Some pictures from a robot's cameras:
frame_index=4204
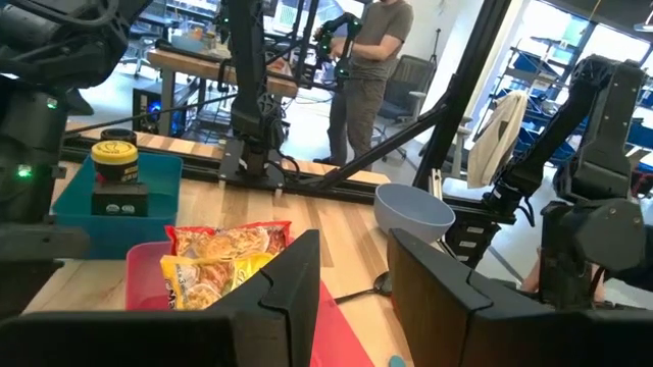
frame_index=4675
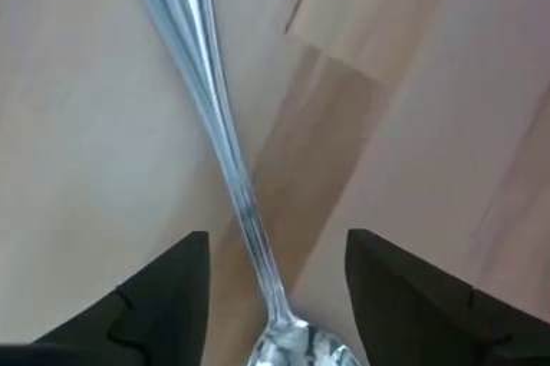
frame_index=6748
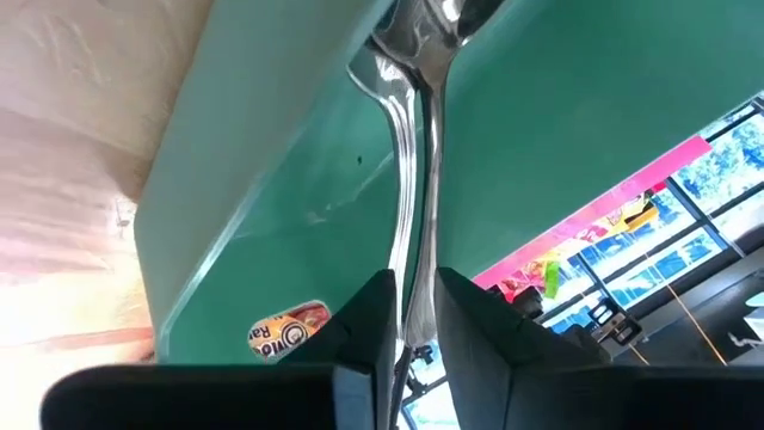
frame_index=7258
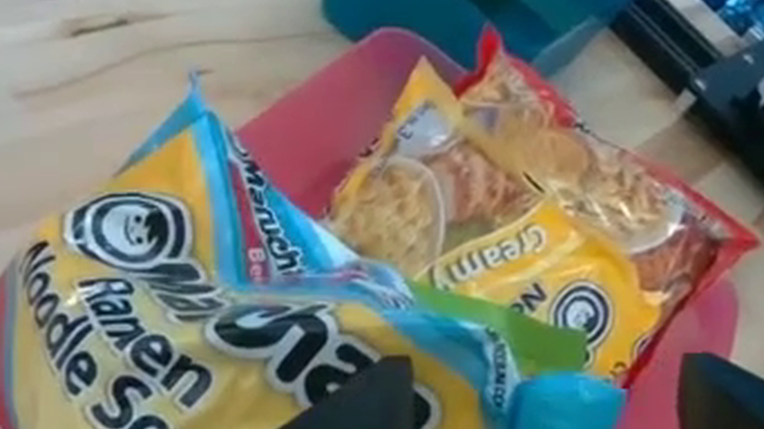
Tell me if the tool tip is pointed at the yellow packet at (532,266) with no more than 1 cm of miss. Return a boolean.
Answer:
false
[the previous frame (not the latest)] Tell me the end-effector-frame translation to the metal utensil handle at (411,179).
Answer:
In the end effector's own frame, reaching the metal utensil handle at (411,179) takes a move of 0.3 cm to the left, 3.0 cm up and 0.2 cm forward.
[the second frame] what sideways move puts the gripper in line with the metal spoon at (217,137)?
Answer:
The lateral shift required before the jaws line up with the metal spoon at (217,137) is 1.8 cm to the left.
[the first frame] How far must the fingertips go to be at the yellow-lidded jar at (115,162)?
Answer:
The straight-line distance between the gripper tips and the yellow-lidded jar at (115,162) is 41.0 cm.
